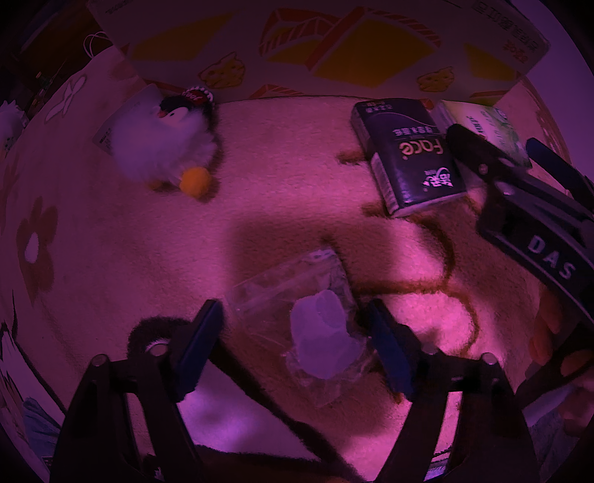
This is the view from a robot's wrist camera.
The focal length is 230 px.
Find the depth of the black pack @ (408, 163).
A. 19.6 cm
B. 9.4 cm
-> B
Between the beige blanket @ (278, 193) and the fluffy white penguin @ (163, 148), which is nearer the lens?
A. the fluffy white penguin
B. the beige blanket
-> A
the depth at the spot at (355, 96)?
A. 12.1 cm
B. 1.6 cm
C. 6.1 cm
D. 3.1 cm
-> A
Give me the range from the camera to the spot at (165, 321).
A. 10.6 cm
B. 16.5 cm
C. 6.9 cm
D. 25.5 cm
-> A
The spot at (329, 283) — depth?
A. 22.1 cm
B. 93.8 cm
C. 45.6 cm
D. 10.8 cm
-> D
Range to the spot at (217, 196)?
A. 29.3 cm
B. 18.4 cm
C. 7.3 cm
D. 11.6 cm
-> D
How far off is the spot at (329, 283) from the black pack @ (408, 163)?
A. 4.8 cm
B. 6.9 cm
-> B
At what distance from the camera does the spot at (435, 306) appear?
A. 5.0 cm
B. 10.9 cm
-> B
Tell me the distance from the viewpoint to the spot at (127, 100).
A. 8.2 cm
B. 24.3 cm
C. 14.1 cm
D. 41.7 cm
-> A
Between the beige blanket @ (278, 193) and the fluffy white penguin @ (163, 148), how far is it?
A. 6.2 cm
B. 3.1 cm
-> A
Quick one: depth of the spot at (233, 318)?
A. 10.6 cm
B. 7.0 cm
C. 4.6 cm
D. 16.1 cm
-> A
